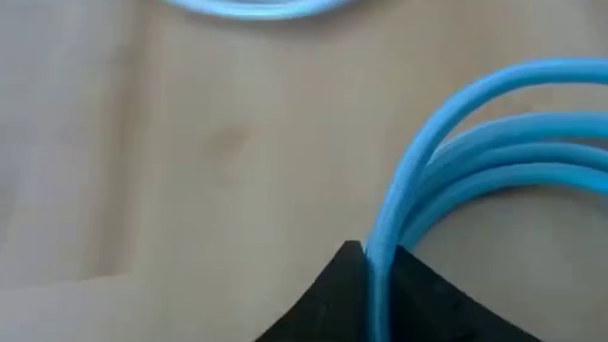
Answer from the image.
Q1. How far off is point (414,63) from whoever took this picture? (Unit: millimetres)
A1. That's 149 millimetres.

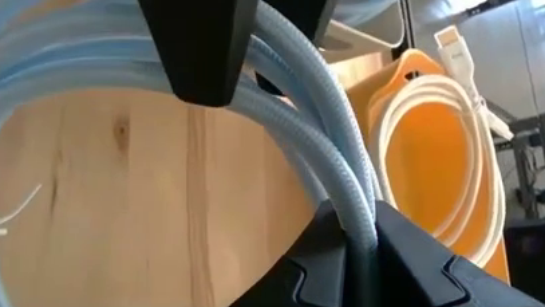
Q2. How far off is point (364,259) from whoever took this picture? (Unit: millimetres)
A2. That's 83 millimetres.

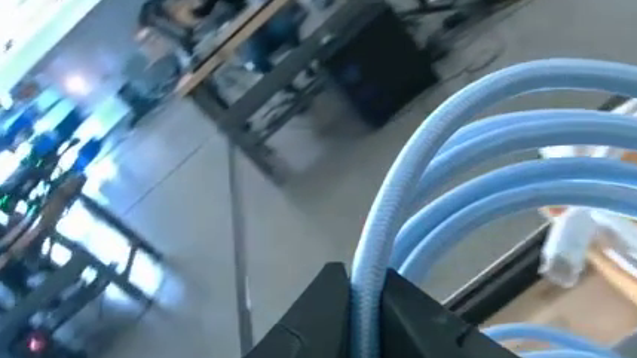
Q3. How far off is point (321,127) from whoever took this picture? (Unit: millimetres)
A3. That's 3147 millimetres.

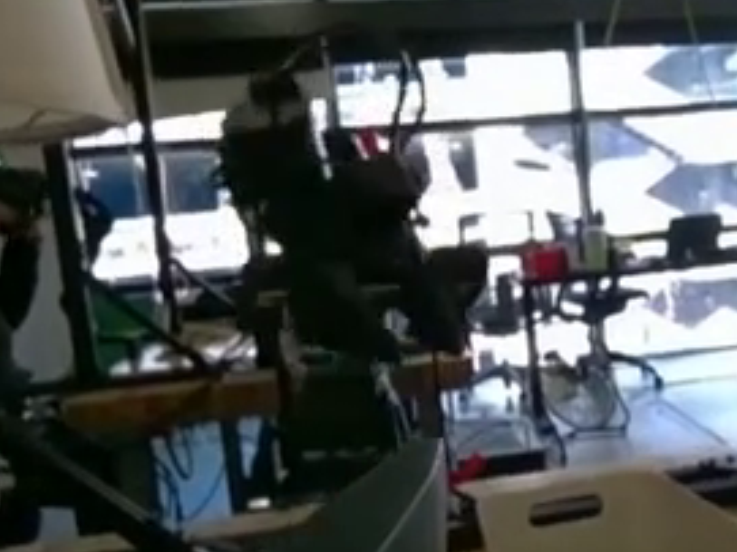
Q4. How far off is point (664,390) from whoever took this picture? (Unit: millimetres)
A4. That's 4281 millimetres.

